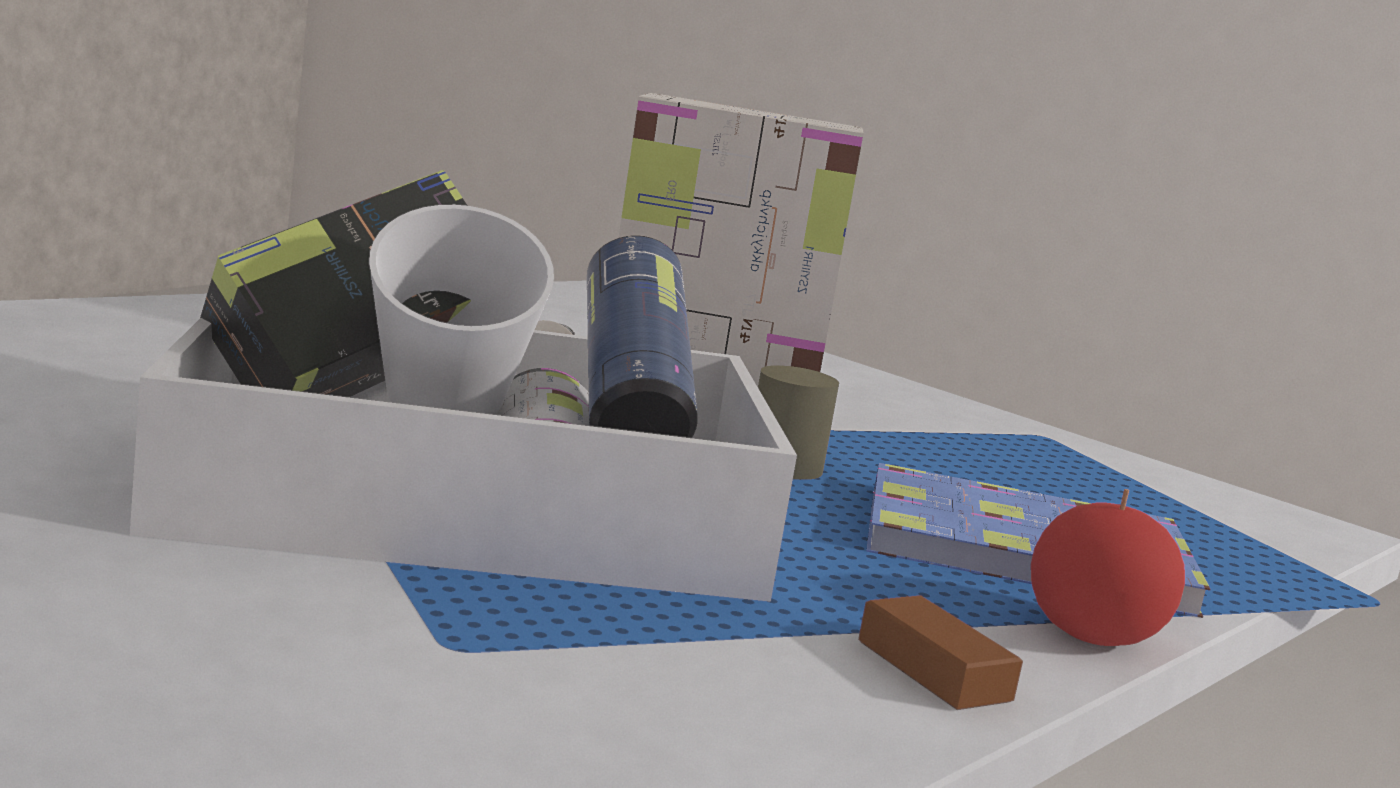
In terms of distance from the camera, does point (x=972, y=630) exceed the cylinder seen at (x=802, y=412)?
No

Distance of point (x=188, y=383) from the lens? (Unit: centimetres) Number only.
66.0

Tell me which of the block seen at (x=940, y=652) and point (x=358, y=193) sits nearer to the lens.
block seen at (x=940, y=652)

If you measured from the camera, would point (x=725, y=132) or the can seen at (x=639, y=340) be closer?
can seen at (x=639, y=340)

